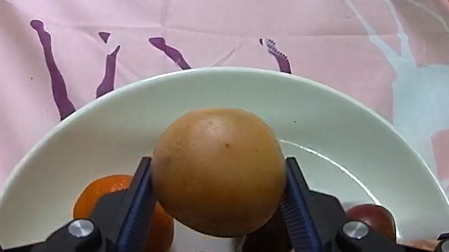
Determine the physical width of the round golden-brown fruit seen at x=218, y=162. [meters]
0.043 meters.
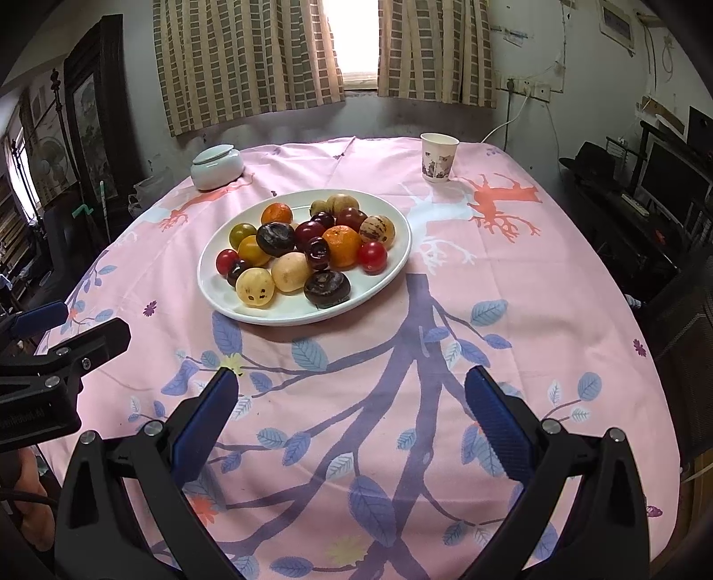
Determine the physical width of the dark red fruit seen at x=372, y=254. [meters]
0.031 meters.
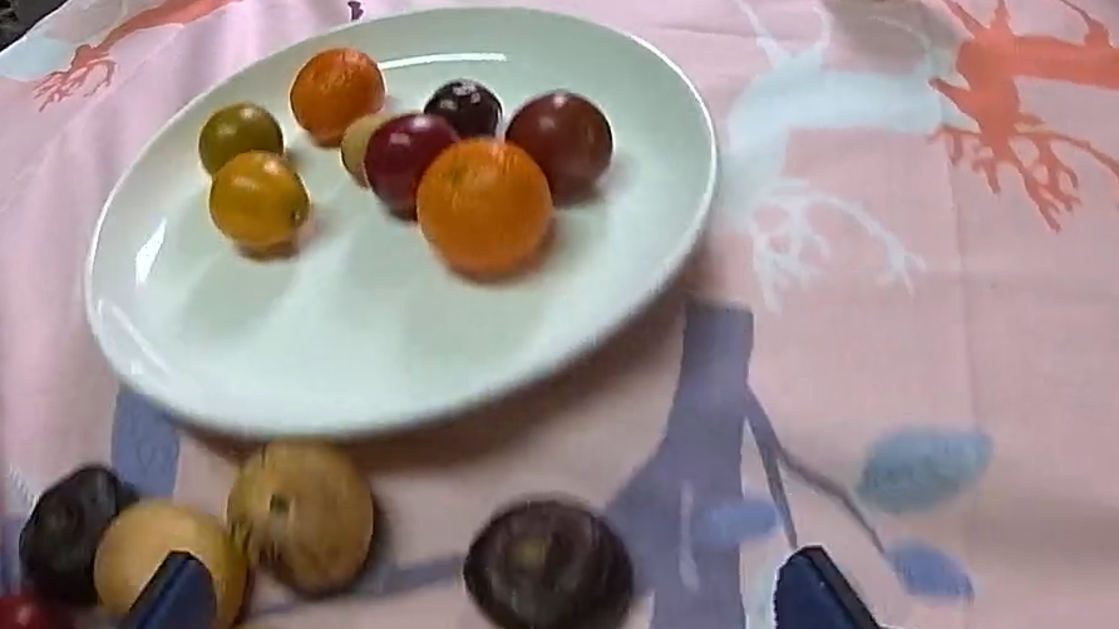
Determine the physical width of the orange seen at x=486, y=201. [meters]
0.047 meters.
